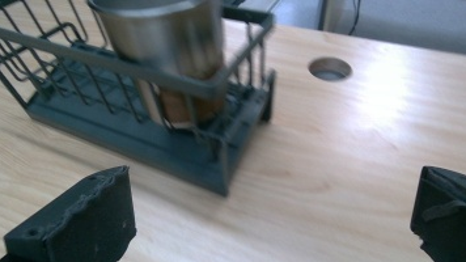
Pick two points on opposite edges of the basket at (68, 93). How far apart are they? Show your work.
Physical size ~ 24.6 cm
Edge pixels: (11, 91), (271, 102)
Apparent size = sqrt((271 - 11)**2 + (102 - 91)**2) = 260 px
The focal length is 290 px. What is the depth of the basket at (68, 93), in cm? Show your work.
Distance = focal length * physical size / apparent size = 290 * 24.6 / 260 = 27.4 cm
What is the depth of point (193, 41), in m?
0.156
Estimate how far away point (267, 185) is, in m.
0.230
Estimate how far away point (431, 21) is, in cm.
178.4
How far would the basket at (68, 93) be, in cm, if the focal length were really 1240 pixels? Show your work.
Distance = focal length * physical size / apparent size = 1240 * 24.6 / 260 = 117.3 cm
